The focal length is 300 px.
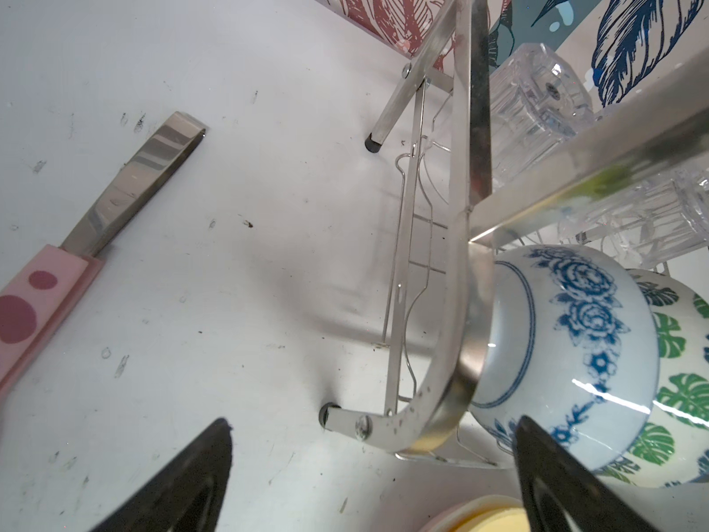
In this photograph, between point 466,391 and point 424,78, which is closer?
point 466,391

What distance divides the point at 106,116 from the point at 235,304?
0.493ft

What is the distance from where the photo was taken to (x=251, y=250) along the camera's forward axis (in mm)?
224

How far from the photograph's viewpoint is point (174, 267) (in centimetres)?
20.3

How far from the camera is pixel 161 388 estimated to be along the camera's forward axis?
0.603ft

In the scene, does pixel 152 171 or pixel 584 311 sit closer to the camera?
pixel 584 311

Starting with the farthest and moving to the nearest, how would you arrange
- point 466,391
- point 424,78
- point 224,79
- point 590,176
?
point 224,79, point 424,78, point 466,391, point 590,176

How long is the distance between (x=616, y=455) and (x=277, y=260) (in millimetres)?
216

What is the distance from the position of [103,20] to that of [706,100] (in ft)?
1.12

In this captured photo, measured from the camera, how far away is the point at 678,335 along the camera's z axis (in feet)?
0.45

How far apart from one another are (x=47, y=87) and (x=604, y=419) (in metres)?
0.36

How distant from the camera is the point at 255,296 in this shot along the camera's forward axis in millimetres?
217

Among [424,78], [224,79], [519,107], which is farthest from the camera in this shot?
[224,79]

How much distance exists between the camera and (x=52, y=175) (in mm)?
193

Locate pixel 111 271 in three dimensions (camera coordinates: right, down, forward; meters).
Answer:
(-0.147, 0.003, 0.191)

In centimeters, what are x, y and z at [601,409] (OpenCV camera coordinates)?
(10.2, 5.5, 11.8)

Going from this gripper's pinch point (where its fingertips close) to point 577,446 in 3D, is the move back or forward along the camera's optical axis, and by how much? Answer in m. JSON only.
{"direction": "forward", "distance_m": 0.030}

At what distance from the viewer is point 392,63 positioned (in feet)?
1.11

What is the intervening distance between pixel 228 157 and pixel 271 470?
0.682ft

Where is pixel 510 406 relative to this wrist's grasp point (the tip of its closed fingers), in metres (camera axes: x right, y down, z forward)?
(0.068, 0.012, 0.041)

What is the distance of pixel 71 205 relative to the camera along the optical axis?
19.2 centimetres

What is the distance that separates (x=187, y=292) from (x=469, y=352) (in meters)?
0.18

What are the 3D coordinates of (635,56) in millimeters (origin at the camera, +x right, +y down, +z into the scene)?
(346, -242, 342)

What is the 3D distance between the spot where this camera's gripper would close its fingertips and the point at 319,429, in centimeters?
12.9

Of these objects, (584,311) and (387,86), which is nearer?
(584,311)

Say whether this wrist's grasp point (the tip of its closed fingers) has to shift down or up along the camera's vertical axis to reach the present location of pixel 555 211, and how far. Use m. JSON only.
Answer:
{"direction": "up", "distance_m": 0.064}

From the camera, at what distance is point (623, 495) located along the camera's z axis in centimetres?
29.2
